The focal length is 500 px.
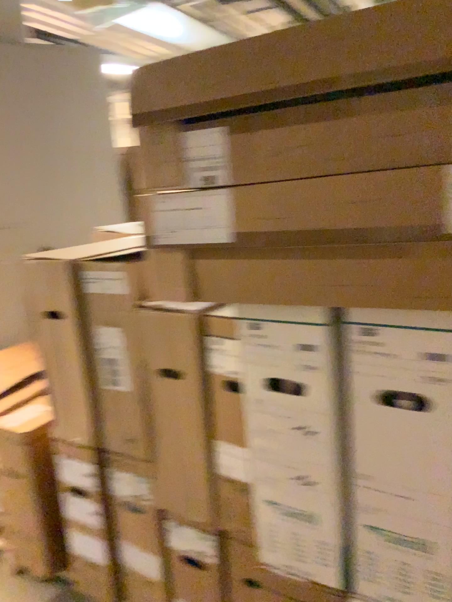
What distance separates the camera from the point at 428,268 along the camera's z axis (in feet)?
2.45

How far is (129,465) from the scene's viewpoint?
165 cm

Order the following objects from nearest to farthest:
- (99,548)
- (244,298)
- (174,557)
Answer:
(244,298) < (174,557) < (99,548)

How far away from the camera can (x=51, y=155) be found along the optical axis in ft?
11.3

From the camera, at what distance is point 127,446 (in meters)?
1.63

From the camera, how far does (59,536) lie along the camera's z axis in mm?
1977

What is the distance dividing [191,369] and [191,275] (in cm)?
45

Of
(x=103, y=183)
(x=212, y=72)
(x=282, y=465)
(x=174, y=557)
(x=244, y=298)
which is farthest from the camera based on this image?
(x=103, y=183)

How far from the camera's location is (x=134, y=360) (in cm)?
152

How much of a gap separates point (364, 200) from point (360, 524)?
63 centimetres

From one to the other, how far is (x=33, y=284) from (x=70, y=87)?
4.69 feet

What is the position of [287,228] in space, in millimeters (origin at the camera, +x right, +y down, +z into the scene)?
(105, -112, 848)

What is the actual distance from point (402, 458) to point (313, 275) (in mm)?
379

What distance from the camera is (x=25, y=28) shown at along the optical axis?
130 inches

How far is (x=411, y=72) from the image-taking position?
2.35 ft

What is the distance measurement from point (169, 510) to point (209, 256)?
986 mm

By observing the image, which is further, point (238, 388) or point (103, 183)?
point (103, 183)

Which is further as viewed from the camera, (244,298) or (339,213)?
(244,298)

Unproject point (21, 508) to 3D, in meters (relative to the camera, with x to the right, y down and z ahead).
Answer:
(-0.83, 0.87, 2.05)

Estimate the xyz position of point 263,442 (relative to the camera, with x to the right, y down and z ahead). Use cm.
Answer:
(8, 32, 108)

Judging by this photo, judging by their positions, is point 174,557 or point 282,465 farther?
point 174,557

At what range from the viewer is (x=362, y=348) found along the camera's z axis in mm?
896

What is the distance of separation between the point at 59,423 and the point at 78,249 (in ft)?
2.32
